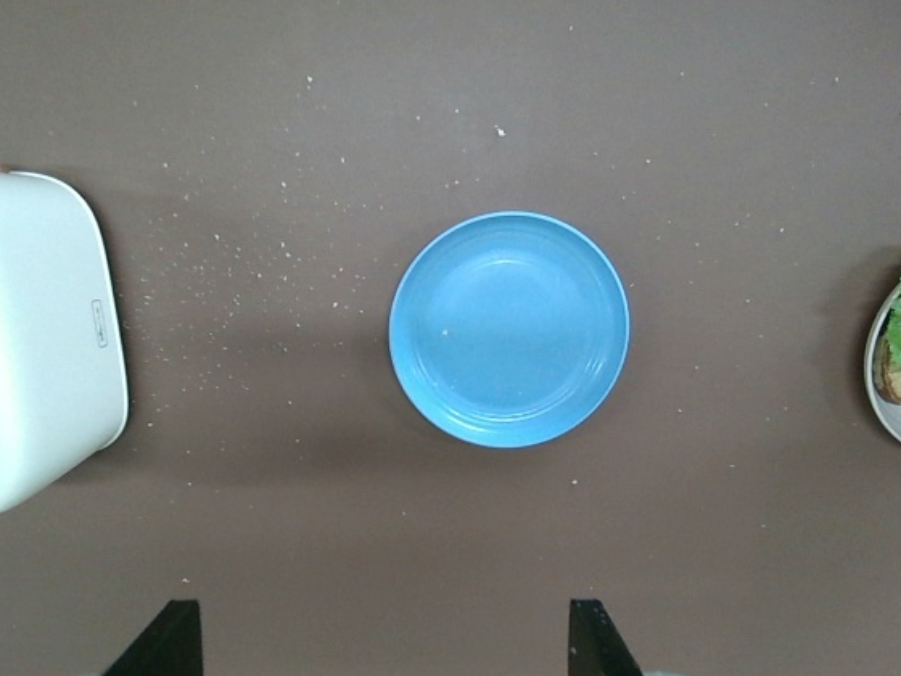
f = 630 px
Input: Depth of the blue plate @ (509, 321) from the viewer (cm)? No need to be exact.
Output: 53
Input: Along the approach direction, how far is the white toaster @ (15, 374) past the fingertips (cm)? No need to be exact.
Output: 23
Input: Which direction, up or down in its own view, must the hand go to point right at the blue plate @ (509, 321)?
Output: up
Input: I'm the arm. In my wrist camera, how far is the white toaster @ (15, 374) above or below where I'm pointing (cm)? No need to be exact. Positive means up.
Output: +4
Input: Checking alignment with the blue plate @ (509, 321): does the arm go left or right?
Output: right
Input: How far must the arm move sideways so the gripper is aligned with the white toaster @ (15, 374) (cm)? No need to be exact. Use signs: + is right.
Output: -25
